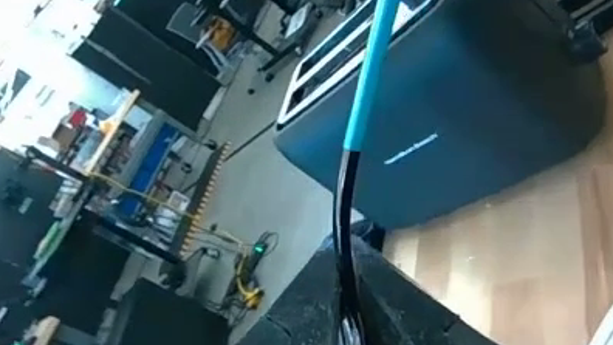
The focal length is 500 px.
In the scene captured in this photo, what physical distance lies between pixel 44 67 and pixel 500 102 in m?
5.057

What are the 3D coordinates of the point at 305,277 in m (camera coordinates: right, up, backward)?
(0.000, -0.019, -0.092)

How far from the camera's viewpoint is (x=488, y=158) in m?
0.403

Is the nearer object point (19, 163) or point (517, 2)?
point (517, 2)

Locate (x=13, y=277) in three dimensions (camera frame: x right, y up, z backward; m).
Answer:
(-1.682, -0.605, -2.820)

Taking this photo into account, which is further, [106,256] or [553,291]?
[106,256]

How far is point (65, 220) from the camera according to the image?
299.6cm

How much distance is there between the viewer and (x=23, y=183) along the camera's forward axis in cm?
294.3

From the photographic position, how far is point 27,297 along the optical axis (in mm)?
2849

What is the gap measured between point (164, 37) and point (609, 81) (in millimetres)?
5219

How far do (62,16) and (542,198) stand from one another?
17.734 ft

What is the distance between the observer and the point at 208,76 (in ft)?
17.881

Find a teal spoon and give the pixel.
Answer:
[381,30]

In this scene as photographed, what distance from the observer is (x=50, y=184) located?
10.012 ft

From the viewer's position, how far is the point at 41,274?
2.881 metres

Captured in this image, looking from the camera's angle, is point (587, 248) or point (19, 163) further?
point (19, 163)

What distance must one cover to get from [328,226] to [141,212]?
1844 millimetres

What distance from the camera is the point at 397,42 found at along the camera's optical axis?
1.155 ft
